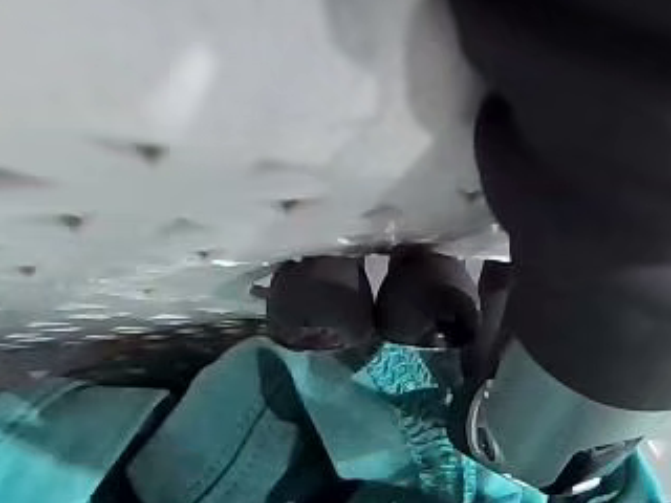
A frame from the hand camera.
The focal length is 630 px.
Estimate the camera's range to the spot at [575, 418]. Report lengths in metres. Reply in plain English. From the lens, the spot at [575, 418] is about 0.079 metres away.
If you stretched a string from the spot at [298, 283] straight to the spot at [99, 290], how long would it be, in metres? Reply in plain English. In the real scene, the spot at [298, 283] and the spot at [99, 290] are separated by 0.038 metres, point to point.
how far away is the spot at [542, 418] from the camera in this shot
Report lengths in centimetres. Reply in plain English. The camera is separated from the spot at [542, 418] by 8.3 centimetres.
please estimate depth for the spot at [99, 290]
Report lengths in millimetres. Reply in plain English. The spot at [99, 290] is at a depth of 122 millimetres.
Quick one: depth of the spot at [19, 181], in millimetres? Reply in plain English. Measured from the camera, the spot at [19, 181] is 74 millimetres away.
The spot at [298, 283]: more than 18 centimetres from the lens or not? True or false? False.
